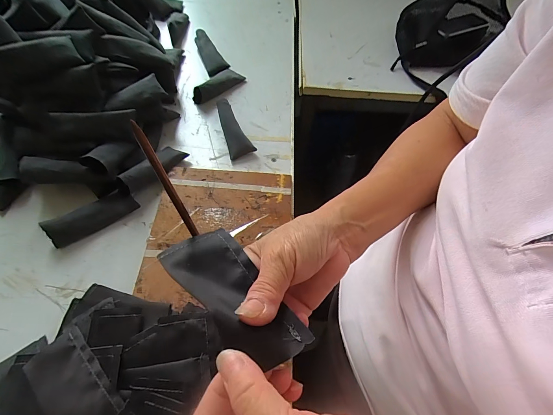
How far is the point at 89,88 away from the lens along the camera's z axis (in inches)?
15.15

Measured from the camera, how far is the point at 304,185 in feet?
2.974

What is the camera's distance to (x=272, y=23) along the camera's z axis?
2.108 feet

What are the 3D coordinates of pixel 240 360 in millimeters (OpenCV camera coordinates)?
(-19, 80, 152)

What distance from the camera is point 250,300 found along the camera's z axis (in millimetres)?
180

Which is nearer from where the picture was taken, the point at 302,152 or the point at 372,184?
the point at 372,184

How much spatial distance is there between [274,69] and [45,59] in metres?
0.510

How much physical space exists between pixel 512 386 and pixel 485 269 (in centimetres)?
6.2

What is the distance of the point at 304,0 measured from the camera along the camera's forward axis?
0.710 metres

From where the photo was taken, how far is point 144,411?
0.836 feet

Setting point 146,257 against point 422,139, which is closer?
point 422,139

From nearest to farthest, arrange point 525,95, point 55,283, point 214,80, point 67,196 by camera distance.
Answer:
point 525,95 < point 55,283 < point 67,196 < point 214,80

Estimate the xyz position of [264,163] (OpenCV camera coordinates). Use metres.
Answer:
(-0.018, -0.069, 0.450)

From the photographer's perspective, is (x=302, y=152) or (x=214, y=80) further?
(x=302, y=152)

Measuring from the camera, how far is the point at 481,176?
0.192 metres

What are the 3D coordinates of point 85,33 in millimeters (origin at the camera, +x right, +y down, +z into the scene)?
(-256, -233, 390)

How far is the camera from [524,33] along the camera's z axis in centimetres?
19.9

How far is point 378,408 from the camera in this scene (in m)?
0.290

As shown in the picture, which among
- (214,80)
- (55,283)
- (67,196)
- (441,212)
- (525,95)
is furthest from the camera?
(214,80)

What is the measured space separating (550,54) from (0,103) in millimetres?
566

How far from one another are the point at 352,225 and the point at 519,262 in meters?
0.105

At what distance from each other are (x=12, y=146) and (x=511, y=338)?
21.45 inches

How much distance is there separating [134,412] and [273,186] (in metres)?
0.289
